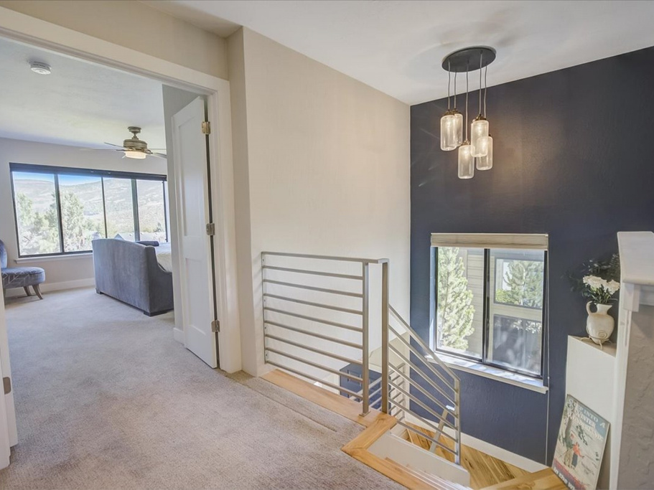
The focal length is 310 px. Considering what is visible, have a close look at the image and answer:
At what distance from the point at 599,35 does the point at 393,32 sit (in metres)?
1.58

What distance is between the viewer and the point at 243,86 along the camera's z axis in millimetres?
2068

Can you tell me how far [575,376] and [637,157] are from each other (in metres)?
2.03

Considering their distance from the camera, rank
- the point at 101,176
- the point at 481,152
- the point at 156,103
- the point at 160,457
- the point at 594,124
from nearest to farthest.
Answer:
the point at 160,457, the point at 481,152, the point at 594,124, the point at 156,103, the point at 101,176

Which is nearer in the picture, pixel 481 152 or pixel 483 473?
pixel 481 152

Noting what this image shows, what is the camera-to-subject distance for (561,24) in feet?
7.09

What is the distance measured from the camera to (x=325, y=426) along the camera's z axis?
1720mm

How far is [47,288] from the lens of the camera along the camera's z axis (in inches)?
201

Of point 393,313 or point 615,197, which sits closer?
point 393,313

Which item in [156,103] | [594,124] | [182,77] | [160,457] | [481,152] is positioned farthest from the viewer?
[156,103]

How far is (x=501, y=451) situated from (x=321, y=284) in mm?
2871

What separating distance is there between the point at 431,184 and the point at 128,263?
3.97 metres

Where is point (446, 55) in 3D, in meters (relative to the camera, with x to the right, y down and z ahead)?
(0.96, -1.54, 2.51)

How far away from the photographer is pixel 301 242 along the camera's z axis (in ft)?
8.23

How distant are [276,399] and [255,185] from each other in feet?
4.67

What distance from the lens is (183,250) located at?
2634 mm

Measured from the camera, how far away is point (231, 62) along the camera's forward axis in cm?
215

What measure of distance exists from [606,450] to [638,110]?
2845 millimetres

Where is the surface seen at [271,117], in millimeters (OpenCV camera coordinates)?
(-405, -922, 2215)

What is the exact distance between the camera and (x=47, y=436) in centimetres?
161

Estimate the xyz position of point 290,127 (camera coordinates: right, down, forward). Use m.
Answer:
(-0.28, -0.90, 2.36)

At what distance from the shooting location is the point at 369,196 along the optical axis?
3.21 m

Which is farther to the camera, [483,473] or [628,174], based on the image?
[483,473]
